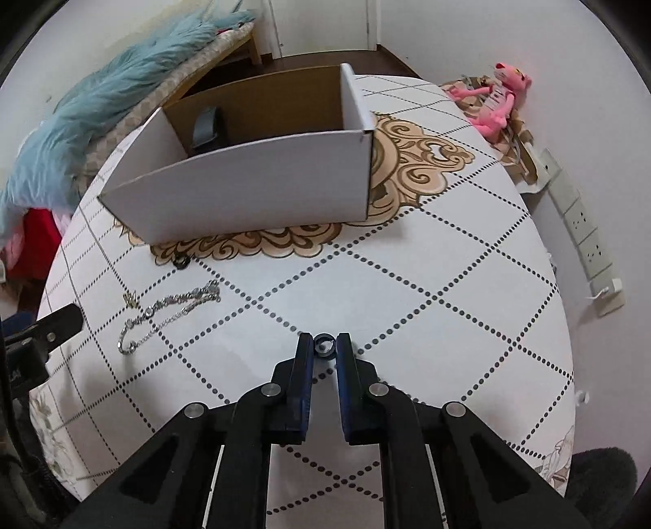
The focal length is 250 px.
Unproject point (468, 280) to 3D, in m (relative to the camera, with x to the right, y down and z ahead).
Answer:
(0.092, 0.002, 0.140)

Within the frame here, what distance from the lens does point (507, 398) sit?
0.347ft

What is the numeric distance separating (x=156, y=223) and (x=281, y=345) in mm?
124

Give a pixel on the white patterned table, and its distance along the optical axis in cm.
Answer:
(448, 285), 14.0 cm

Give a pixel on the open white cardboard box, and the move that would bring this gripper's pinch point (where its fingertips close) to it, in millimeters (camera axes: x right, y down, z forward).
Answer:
(244,195), offset (-47, -84, 8)

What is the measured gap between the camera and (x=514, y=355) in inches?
4.56

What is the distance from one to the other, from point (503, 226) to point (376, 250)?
4.26 inches

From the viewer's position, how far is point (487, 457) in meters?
0.042

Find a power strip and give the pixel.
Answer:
(578, 220)

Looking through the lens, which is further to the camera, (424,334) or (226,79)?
(226,79)

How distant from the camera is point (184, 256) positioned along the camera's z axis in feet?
0.550

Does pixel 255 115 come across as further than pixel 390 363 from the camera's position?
Yes

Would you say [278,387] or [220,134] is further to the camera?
[220,134]

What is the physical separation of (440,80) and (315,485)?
1447mm

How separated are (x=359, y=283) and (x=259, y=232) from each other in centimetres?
7.7

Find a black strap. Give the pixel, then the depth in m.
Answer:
(208, 126), 0.158 m

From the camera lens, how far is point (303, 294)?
147 mm

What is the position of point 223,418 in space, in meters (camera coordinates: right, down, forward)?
(-0.031, 0.044, 0.065)

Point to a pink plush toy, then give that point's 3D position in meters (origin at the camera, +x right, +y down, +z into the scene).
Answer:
(496, 102), at (0.485, -0.489, 0.444)

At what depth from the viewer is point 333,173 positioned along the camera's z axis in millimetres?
125

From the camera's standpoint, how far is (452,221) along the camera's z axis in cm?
16.0

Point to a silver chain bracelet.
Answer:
(171, 311)

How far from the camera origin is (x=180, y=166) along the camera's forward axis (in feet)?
0.355
